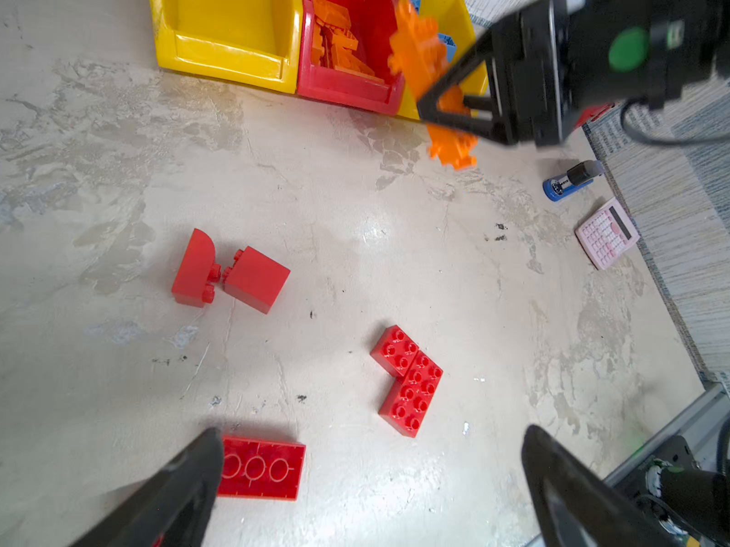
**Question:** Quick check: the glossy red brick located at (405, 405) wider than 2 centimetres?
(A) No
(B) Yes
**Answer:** (B)

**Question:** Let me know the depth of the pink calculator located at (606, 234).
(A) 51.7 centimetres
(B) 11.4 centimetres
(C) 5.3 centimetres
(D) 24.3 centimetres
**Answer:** (A)

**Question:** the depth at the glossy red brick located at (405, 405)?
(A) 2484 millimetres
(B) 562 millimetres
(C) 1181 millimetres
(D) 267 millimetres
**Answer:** (D)

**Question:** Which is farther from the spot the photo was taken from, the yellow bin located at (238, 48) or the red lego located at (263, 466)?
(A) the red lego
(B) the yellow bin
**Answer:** (B)

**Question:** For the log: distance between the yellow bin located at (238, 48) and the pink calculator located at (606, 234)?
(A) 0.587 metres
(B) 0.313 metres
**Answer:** (A)

